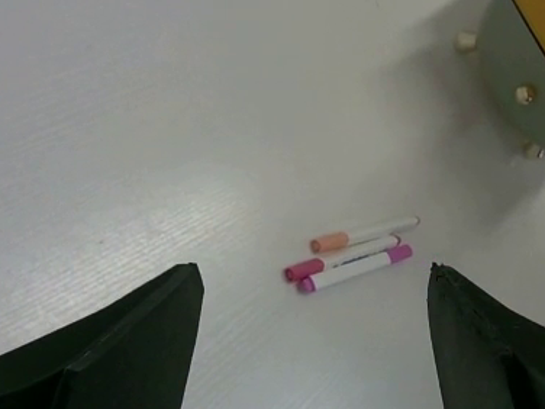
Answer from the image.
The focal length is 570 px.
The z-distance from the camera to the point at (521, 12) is 546 millimetres.
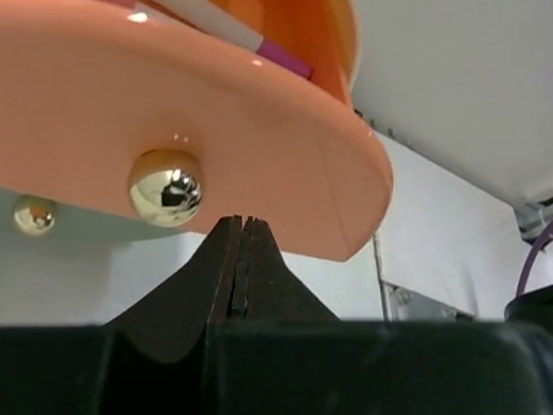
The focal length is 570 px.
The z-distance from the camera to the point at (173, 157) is 160 millimetres.
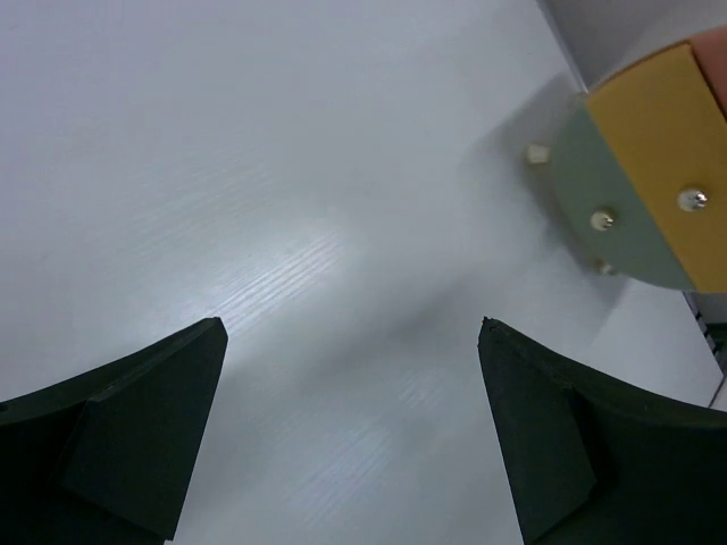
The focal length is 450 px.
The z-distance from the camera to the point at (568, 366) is 98 millimetres.
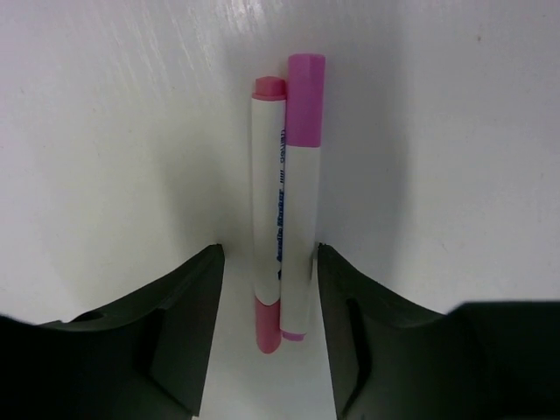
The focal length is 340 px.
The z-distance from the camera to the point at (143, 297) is 87 millimetres.
